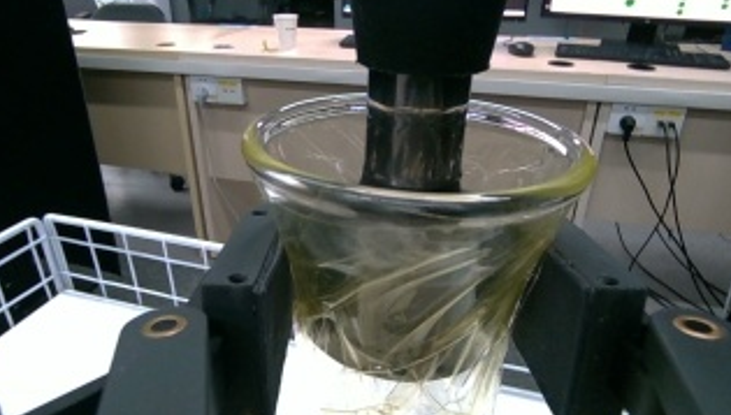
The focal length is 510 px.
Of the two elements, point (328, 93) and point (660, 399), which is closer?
point (660, 399)

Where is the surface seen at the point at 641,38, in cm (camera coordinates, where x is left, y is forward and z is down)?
(-81.8, 150.5, -50.3)

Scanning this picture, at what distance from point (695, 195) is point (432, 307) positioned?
4.918 ft

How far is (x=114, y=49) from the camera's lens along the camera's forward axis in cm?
152.9

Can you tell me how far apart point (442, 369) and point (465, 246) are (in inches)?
0.91

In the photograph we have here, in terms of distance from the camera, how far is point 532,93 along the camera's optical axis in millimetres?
1261

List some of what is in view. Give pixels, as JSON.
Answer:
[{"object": "clear glass vase", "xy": [418, 239]}]

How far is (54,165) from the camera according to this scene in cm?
129.5

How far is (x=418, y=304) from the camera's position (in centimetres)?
7.4

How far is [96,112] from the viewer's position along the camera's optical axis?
166.1cm

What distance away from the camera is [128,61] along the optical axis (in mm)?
1516

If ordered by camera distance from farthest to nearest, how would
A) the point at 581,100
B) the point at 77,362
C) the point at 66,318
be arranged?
the point at 581,100 > the point at 66,318 > the point at 77,362

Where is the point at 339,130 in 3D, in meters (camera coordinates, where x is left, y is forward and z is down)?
(0.005, 0.101, -0.015)

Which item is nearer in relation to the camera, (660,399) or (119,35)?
(660,399)

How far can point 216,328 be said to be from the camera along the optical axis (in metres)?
0.073

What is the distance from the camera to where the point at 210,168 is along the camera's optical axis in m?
1.676

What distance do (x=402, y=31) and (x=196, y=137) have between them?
163.5 centimetres

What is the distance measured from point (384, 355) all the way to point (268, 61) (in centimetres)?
141.0
